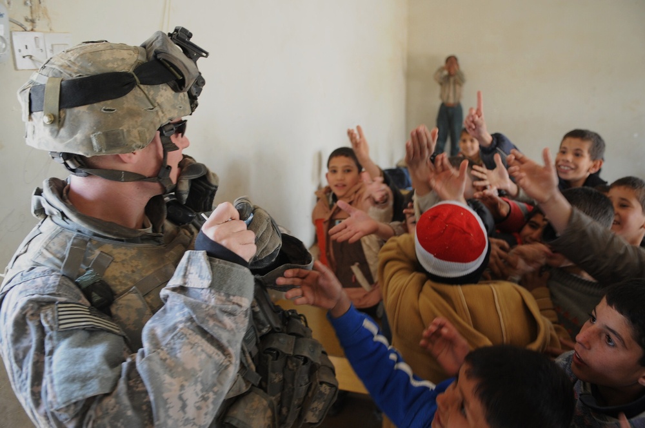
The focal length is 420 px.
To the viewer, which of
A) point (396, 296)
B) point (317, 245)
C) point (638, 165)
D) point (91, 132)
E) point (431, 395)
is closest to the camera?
point (91, 132)

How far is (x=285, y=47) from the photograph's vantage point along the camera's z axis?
7.68 ft

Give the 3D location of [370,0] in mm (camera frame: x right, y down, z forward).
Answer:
(452, -2005, 3918)

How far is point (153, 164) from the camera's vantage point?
98 cm

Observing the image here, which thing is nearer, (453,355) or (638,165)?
(453,355)

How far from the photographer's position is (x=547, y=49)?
5758 millimetres

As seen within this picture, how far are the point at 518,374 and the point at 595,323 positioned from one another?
0.34 metres

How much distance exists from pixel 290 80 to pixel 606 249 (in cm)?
180

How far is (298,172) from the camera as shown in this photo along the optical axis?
8.80ft

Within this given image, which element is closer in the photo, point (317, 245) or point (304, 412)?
point (304, 412)

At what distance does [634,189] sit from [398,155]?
163 inches

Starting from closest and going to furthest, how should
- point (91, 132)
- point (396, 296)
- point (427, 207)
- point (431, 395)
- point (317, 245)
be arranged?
point (91, 132) < point (431, 395) < point (396, 296) < point (427, 207) < point (317, 245)

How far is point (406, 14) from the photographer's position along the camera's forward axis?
6.02 m

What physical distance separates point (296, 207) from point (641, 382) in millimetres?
2040

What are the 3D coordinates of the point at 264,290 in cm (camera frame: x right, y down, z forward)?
(-17, 22, 120)

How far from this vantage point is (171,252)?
103 centimetres

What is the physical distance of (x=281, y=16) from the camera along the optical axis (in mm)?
2260

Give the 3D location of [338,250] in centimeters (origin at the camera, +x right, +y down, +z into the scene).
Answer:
(9, 21, 239)

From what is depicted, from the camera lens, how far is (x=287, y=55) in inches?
93.4

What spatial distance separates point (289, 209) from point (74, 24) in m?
1.57

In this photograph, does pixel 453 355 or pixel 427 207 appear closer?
pixel 453 355

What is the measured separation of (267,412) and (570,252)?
1.07 meters

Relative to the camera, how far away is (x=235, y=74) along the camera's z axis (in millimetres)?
1921
